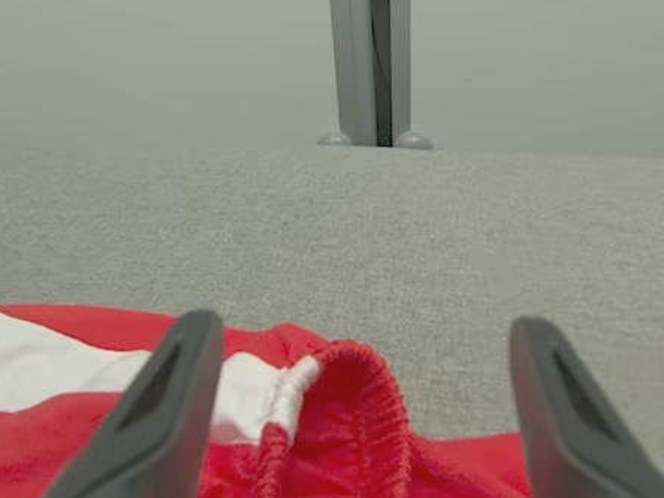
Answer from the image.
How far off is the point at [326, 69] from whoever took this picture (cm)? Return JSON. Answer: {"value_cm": 69.6}
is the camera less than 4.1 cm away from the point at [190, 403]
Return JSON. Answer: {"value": false}
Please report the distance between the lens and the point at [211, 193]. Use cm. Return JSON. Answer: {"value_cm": 36.9}
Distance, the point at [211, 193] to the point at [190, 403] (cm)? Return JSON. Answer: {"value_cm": 28.7}
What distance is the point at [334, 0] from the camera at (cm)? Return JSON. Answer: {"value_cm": 66.4}
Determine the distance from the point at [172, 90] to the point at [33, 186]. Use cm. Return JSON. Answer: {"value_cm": 36.8}
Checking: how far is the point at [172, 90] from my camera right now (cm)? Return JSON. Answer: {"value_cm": 73.9}
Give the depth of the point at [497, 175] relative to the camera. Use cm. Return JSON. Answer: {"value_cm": 37.5}
